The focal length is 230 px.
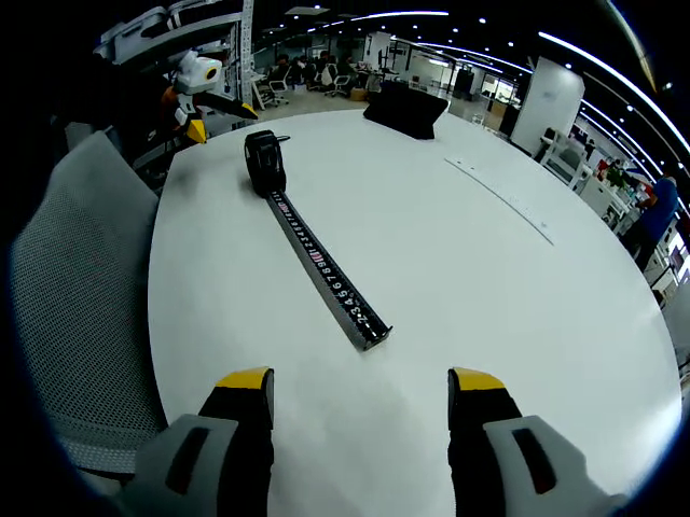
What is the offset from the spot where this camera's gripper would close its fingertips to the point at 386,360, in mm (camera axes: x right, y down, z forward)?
(23, 17, 51)

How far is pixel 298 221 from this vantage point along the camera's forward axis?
0.868 feet

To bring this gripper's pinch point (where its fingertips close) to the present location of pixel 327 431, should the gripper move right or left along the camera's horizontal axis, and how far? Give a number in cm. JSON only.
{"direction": "left", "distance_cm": 2.3}

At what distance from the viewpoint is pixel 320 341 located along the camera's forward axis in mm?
183

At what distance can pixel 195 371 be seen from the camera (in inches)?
5.91

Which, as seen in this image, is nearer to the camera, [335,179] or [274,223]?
[274,223]

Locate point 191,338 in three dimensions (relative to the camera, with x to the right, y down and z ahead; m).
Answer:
(-0.153, 0.070, 0.168)

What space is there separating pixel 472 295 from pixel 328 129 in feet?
1.684

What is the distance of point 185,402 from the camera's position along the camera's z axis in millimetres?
130

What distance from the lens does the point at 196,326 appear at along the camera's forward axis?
0.579ft

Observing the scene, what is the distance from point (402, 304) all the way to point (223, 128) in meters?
1.156

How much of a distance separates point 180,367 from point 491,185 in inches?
22.51

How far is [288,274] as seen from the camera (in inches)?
8.84

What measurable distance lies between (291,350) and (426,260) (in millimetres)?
170

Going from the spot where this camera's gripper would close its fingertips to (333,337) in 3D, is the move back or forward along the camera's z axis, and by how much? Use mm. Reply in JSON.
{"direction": "forward", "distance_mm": 61}

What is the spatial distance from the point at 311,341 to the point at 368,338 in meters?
0.048

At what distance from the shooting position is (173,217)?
0.894ft

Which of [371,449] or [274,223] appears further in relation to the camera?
[274,223]

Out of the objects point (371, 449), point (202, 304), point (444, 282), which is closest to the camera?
point (371, 449)

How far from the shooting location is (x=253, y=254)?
9.33 inches

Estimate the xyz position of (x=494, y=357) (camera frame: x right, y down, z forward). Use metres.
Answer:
(0.136, 0.089, 0.178)

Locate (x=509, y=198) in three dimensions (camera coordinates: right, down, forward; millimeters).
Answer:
(317, -134, 373)

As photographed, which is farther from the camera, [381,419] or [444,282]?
[444,282]

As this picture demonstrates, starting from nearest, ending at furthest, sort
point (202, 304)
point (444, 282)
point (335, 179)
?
point (202, 304) → point (444, 282) → point (335, 179)

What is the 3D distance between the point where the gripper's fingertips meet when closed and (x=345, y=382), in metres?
0.050

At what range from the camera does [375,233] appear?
26.9cm

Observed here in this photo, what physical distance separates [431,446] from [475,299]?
0.506 feet
